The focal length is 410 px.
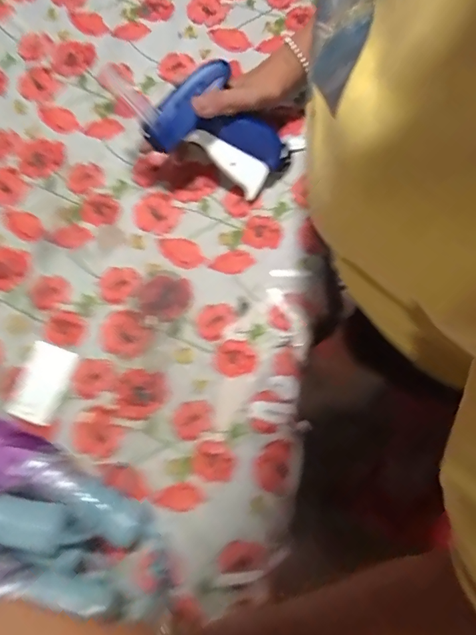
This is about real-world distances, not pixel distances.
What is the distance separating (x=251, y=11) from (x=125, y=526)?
1.842ft

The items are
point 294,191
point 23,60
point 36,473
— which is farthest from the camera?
point 23,60

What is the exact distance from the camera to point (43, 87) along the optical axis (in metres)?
0.470

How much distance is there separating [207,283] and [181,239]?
0.186 feet

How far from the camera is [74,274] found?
0.417 meters

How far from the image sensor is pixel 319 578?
2.675ft

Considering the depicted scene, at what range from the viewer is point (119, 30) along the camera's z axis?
1.619 feet

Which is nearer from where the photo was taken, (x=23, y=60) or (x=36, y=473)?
(x=36, y=473)

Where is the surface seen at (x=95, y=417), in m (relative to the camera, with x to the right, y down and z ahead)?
(-0.136, 0.095, 0.389)

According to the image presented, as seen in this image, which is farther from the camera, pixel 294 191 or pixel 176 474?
pixel 294 191

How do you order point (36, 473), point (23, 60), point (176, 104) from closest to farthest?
point (36, 473) < point (176, 104) < point (23, 60)

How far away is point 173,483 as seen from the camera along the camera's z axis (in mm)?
372

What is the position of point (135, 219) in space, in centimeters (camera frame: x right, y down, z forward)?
(-10.8, -10.3, 43.1)

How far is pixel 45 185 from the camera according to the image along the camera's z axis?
44.9 cm

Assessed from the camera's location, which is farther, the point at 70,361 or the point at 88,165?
the point at 88,165

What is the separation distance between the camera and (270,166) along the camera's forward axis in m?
0.409

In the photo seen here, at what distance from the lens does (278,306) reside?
0.408 metres

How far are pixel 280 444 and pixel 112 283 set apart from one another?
0.228m

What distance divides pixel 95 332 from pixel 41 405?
8.6 centimetres

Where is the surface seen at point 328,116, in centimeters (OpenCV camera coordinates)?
(4.7, -10.5, 21.6)

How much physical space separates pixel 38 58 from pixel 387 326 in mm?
491

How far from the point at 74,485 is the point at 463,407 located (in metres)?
0.306

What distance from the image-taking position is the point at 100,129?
459mm
